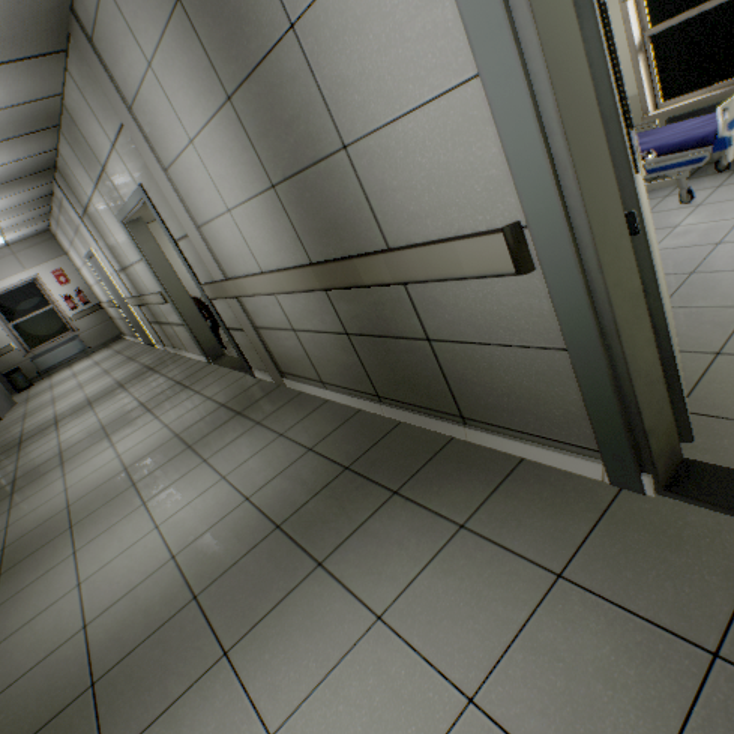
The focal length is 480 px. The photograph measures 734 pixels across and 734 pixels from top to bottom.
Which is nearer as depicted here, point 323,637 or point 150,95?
point 323,637

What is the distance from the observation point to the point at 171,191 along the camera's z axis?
406cm

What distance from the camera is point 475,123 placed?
149 centimetres

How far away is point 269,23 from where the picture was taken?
1989mm

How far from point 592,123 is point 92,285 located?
1420 cm

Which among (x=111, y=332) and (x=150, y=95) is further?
(x=111, y=332)

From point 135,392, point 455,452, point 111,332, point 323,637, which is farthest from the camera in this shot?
point 111,332

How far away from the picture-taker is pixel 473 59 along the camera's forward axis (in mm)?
1370

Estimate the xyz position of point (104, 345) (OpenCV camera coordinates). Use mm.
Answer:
(-7321, -648, 14279)

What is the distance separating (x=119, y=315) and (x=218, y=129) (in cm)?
1074

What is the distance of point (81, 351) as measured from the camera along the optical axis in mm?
13916

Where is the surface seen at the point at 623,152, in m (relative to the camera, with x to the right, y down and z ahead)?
(0.83, -0.70, 1.45)

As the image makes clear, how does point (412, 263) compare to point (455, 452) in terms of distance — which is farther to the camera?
point (455, 452)

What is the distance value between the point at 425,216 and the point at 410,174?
174 mm

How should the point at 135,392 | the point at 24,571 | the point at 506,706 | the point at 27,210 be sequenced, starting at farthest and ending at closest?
the point at 27,210 → the point at 135,392 → the point at 24,571 → the point at 506,706

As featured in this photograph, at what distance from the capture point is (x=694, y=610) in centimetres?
139

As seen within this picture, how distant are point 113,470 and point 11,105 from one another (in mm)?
3564

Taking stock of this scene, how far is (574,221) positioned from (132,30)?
3.08 metres

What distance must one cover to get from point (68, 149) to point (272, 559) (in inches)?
244

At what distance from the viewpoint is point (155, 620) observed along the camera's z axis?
2.54 meters

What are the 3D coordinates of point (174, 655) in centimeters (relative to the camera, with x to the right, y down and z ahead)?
(-83, 126, 227)

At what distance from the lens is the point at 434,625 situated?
5.81 feet

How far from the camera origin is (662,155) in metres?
4.15
